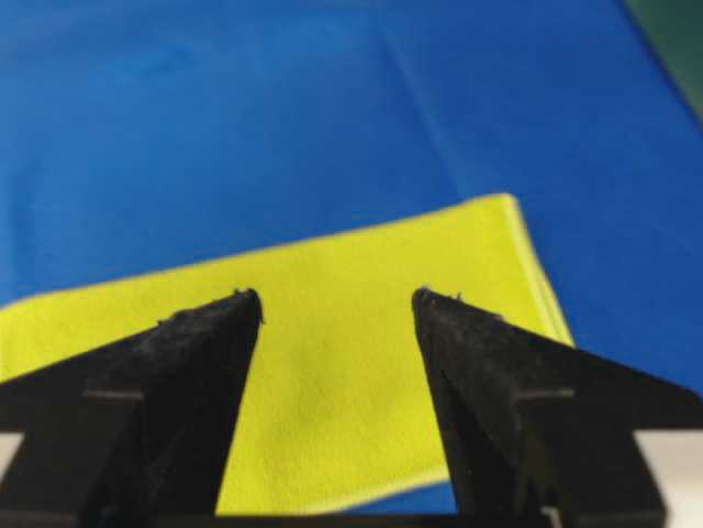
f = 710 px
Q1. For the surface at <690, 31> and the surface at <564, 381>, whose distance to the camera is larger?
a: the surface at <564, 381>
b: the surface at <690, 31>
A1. b

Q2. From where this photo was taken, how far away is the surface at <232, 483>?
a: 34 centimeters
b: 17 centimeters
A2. a

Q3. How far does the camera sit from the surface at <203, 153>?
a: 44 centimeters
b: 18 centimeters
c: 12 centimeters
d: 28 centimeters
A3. a

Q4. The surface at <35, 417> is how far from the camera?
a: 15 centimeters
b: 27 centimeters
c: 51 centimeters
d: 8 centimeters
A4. d

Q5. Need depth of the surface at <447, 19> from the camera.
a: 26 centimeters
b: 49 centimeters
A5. b

